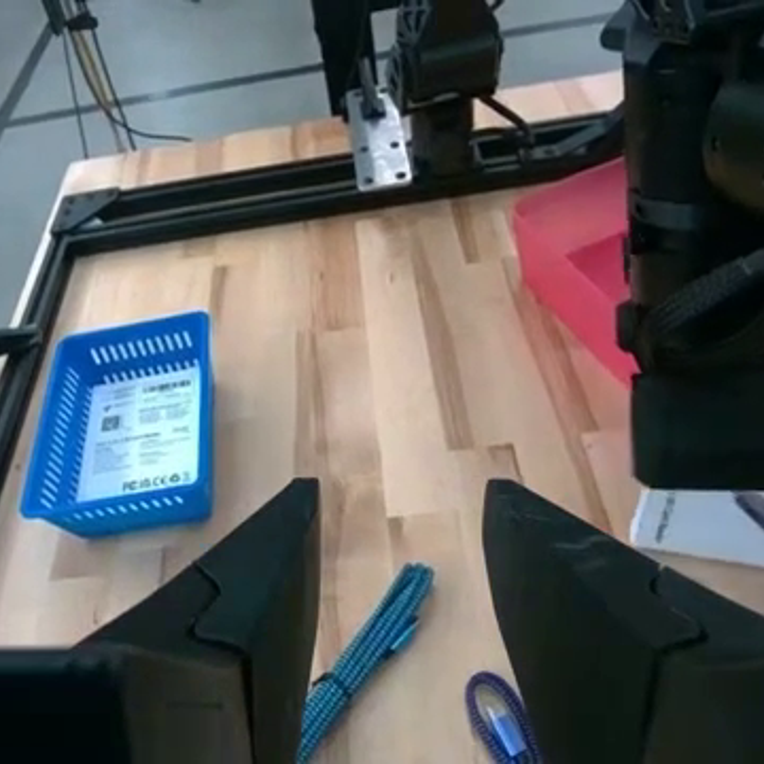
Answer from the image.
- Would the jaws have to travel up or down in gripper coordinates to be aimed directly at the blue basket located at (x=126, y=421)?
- Down.
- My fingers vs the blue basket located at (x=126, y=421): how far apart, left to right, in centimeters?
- Left by 16.7 cm.
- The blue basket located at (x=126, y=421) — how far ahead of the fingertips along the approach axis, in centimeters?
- Approximately 36.0 cm.
